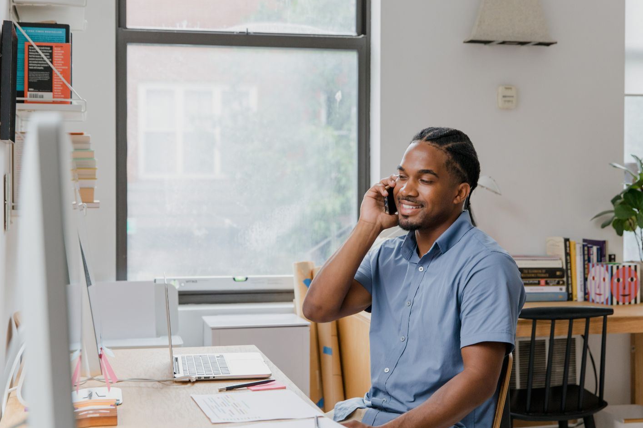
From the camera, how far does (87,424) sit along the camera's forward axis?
57.3 inches

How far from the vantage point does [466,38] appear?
358 cm

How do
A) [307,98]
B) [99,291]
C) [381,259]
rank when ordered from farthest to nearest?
[307,98] > [99,291] > [381,259]

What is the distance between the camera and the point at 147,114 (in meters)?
3.54

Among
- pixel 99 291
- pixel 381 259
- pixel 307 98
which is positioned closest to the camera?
pixel 381 259

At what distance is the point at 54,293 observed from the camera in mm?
447

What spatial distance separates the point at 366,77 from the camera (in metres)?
3.69

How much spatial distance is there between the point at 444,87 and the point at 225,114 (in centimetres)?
108

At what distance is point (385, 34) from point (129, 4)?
1240 millimetres

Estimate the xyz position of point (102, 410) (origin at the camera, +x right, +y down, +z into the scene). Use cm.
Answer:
(-44, 39, 148)

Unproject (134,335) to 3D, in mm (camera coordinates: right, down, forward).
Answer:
(-780, 508, 3089)

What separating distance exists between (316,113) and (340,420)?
2.11 meters

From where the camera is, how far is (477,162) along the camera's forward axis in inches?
75.9

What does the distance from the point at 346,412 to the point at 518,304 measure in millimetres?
521

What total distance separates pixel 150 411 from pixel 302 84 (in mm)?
2383

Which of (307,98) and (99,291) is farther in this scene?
(307,98)

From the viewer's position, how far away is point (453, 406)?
158 cm

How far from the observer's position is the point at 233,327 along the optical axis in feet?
10.2

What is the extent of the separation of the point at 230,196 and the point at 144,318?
785 mm

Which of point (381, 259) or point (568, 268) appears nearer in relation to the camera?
point (381, 259)

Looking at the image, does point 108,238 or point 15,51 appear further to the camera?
point 108,238

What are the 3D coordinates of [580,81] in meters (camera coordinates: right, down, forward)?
(1.31, -0.67, 3.67)

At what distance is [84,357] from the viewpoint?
1360mm
